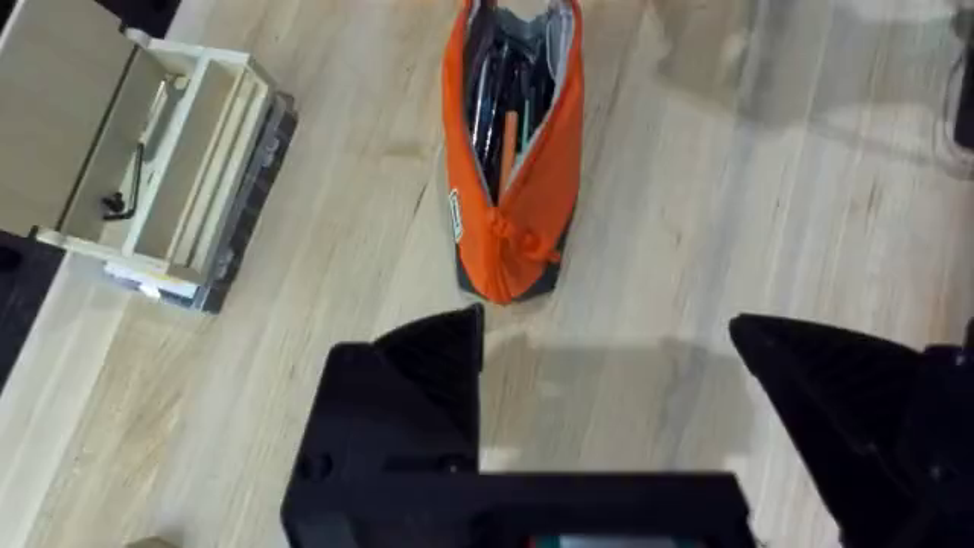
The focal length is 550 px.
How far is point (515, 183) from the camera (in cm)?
35.3
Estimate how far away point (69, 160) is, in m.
0.427
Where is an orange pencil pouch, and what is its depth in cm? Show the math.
Position in the image: (512, 230)
Edges: (446, 151), (580, 151)
Span in the image = 580 - 446 = 134 px
Real span ≈ 9.4 cm
Depth = focal length * real span / span in the image = 550 * 9.4 / 134 = 38.6 cm
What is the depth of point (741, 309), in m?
0.408
